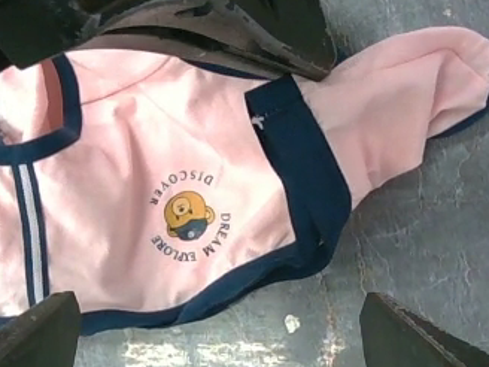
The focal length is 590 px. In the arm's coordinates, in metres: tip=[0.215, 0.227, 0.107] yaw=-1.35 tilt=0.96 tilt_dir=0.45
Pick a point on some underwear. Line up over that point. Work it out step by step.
Underwear: at (155, 172)
Where the gripper would land: (293, 296)
Gap right in the picture ≈ -0.061 m
Gap up in the picture ≈ 0.055 m
Picture right, in the arm's axes = (cos(yaw), sin(yaw)) = (cos(-1.35), sin(-1.35)) = (0.219, -0.976)
Picture up, in the arm's axes = (-sin(yaw), cos(yaw)) = (0.976, 0.219)
Move = gap right * picture right + gap up * picture up = -0.061 * (0.219, -0.976) + 0.055 * (0.976, 0.219) = (0.040, 0.072) m
Goal = tip + move = (0.215, 0.227) + (0.040, 0.072) = (0.255, 0.299) m
Distance to move = sqrt(0.040^2 + 0.072^2) = 0.082 m
Already lined up (within 0.02 m)? 0.082 >= 0.02, so no
